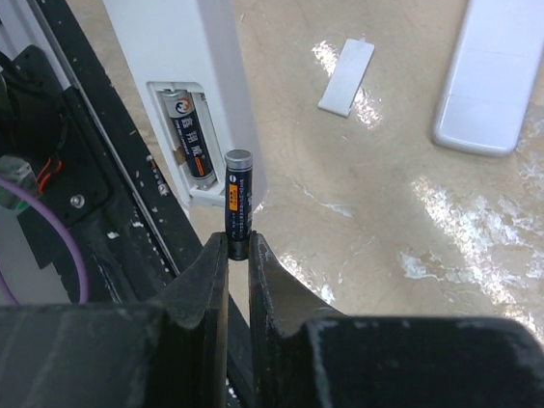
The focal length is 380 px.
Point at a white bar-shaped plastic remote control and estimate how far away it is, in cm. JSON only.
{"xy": [179, 45], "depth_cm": 11.4}
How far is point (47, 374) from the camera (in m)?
0.031
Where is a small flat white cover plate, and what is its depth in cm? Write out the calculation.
Location: (346, 76)
Edge pixels: (332, 112), (360, 40)
Span in pixels = √((360 - 332)² + (112 - 40)²) = 77 px
Real span ≈ 6.2 cm
Depth = focal length · real span / span in pixels = 380 · 6.2 / 77 = 30.6 cm
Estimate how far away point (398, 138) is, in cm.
29.5
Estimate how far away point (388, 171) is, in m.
0.296
